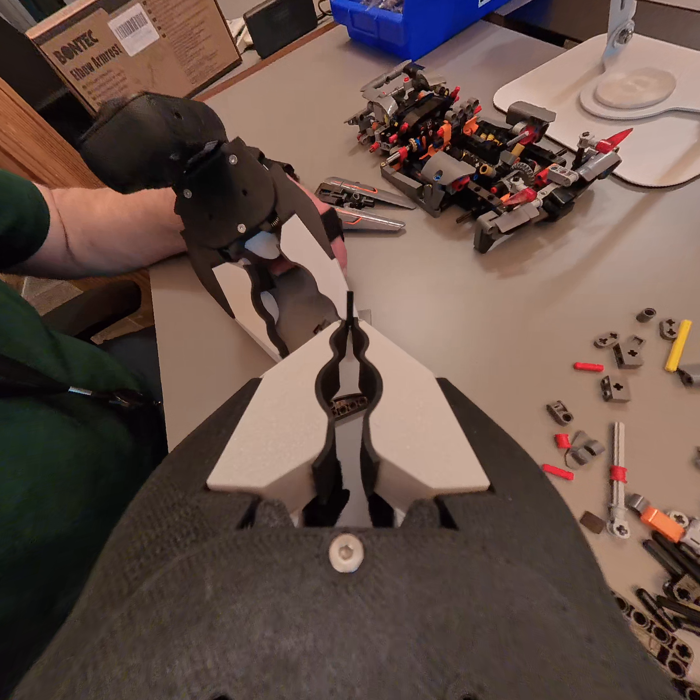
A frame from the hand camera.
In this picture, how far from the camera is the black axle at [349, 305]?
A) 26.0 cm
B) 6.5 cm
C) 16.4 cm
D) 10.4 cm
C
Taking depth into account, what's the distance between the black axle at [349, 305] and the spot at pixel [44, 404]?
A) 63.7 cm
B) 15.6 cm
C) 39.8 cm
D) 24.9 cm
D
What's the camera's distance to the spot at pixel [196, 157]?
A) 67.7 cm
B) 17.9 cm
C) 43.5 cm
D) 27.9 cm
B
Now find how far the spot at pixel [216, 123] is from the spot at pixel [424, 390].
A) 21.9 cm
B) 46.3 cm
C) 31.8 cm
A
